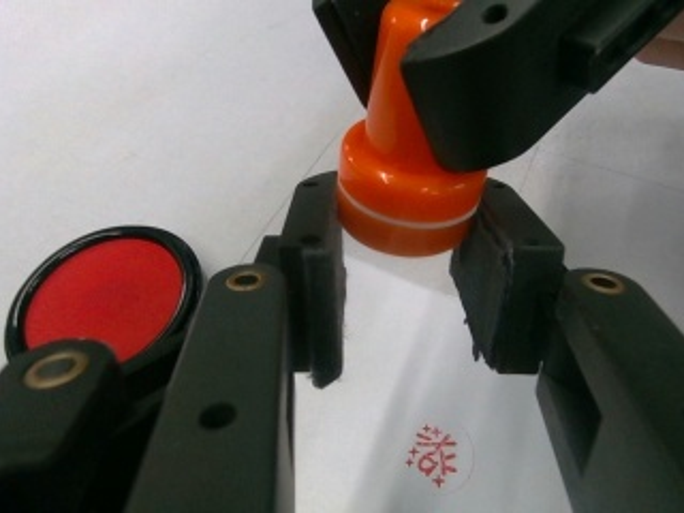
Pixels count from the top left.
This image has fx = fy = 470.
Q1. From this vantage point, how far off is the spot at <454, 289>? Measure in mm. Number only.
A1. 175

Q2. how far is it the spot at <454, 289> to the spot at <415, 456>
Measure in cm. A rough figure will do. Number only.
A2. 6

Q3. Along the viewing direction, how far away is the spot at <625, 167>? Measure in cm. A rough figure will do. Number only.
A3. 20

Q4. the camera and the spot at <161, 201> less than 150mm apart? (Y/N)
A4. N

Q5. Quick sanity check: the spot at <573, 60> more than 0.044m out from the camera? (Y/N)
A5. Y

